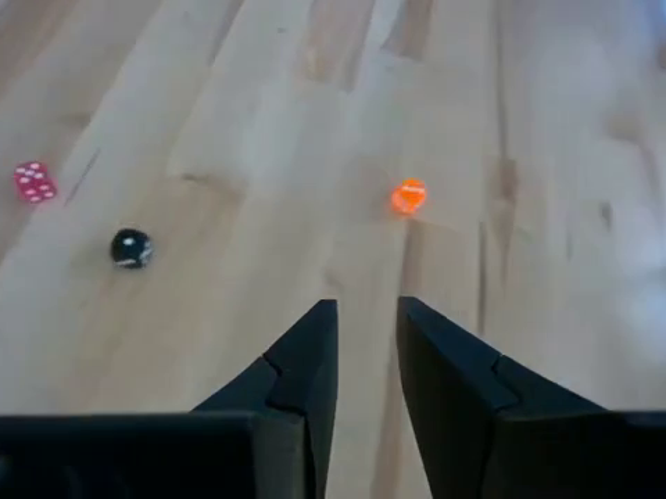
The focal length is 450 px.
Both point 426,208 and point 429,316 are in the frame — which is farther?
point 426,208

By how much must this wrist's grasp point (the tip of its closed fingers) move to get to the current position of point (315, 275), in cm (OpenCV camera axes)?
(-1.9, -0.6, 11.5)

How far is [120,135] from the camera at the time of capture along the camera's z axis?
237mm

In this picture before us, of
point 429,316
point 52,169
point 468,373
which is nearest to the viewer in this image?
point 468,373

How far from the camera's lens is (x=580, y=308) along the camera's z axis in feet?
0.81

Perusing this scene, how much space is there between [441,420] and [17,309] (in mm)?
186

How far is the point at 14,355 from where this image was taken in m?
0.18

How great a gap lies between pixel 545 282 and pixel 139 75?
25.7 cm

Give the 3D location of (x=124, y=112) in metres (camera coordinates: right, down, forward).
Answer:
(-0.113, -0.074, 0.243)

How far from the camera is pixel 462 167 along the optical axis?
0.28 meters

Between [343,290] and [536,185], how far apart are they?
0.15 meters

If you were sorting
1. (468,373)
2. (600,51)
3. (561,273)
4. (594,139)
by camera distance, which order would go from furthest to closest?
(600,51) > (594,139) > (561,273) > (468,373)

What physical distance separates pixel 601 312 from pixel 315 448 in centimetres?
23.6

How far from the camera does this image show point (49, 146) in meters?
0.23

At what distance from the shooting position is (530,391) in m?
0.06

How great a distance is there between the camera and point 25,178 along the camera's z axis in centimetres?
20.2

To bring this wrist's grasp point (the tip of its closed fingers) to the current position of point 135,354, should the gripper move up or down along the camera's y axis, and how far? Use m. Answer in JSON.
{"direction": "down", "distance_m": 0.026}

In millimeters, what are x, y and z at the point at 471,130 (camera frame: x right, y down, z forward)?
(89, -77, 292)

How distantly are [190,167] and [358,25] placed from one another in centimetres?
16.7

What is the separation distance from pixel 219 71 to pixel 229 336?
0.16 meters

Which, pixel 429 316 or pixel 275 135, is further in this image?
pixel 275 135

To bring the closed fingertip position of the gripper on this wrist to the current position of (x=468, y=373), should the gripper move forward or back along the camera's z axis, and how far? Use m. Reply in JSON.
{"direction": "back", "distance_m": 0.039}

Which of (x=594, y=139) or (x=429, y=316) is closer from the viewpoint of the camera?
(x=429, y=316)

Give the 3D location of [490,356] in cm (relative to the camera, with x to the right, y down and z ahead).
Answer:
(2.6, 1.8, 7.6)

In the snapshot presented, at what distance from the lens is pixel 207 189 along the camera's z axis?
0.765ft

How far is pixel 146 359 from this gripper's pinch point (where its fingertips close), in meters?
0.12

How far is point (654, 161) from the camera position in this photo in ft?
1.04
